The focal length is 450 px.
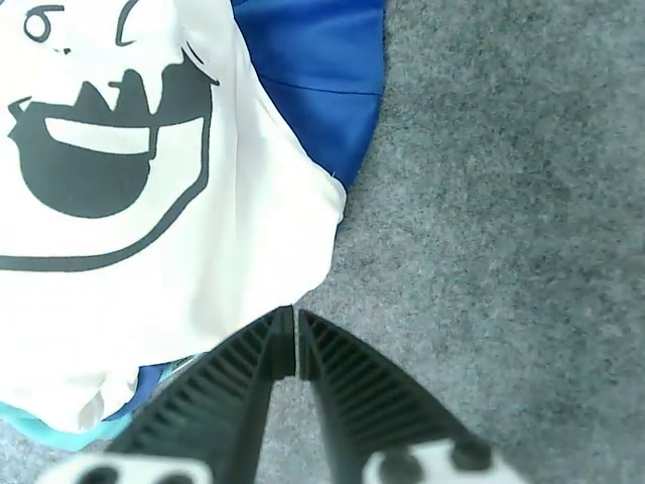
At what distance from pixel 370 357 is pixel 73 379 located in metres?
0.140

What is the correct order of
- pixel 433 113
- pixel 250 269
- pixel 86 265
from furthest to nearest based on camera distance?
1. pixel 433 113
2. pixel 250 269
3. pixel 86 265

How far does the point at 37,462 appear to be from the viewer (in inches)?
11.14

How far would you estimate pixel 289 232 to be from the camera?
0.192 metres

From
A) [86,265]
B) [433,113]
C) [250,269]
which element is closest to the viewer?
[86,265]

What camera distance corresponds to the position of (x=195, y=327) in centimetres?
16.6

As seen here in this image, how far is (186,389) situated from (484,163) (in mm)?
197

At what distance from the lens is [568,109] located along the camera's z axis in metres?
0.234

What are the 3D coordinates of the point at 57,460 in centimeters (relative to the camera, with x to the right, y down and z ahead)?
(-16.3, 13.4, 28.2)

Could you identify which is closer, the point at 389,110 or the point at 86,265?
the point at 86,265

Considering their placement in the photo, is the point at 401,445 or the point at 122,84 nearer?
the point at 401,445

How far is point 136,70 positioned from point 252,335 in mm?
99

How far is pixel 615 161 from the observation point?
236mm

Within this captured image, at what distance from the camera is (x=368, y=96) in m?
0.230

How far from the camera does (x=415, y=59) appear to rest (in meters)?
0.235

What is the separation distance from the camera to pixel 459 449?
3.05 inches

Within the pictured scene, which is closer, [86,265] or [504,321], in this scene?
[86,265]

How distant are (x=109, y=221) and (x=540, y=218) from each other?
20.8 centimetres

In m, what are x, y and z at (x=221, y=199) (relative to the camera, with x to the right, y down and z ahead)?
(-0.038, -0.017, 0.173)

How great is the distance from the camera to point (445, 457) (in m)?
0.075

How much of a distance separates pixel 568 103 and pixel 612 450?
195 mm

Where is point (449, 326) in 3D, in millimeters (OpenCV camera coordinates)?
(72, 46, 254)
